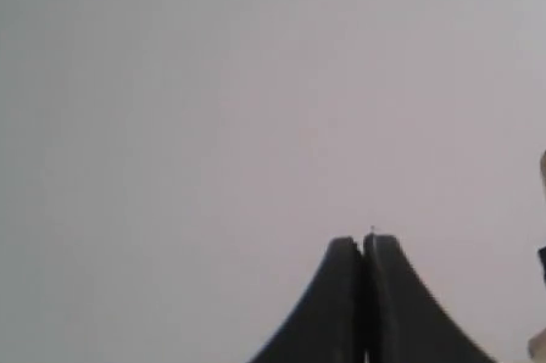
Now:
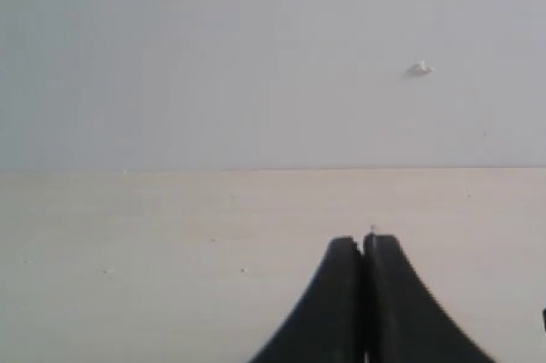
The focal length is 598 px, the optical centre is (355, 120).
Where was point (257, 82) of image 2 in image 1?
[210, 288]
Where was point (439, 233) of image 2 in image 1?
out of view
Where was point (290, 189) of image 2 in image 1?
out of view
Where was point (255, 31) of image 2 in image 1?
[211, 237]
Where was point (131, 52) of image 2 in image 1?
[82, 261]
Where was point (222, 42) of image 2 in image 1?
[177, 248]
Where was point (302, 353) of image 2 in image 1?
on the gripper
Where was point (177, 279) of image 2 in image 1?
out of view
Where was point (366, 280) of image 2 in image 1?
on the gripper
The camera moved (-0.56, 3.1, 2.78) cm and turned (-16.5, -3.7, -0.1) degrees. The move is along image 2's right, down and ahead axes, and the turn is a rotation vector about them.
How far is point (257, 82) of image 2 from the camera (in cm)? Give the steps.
In image 1: (210, 288)
Lens distortion: small
Corrected for the turn = (210, 288) rotated by (16.5, 3.7, 0.1) degrees = (255, 110)
Shift in y = 110 − 82 = 28 px
Pixels from centre = 110 − 120 = -10 px
Depth = (focal length × move down − pixels from centre × move ahead) ÷ shift = (598 × 3.1 − (-10) × 2.78) ÷ 28 = (1853.8 − (-27.8)) ÷ 28 = 1881.6 ÷ 28 = 67.2 cm
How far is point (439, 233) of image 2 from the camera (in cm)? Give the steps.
In image 1: out of view, so can't triangulate
Depth ≈ 58.3 cm
